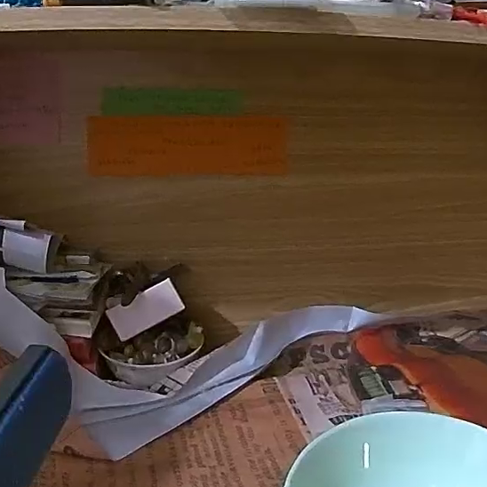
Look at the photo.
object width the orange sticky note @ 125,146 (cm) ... 6
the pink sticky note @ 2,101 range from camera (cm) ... 50
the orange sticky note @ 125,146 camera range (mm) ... 535
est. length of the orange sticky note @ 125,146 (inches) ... 8
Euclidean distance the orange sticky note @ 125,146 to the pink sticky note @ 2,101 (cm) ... 14
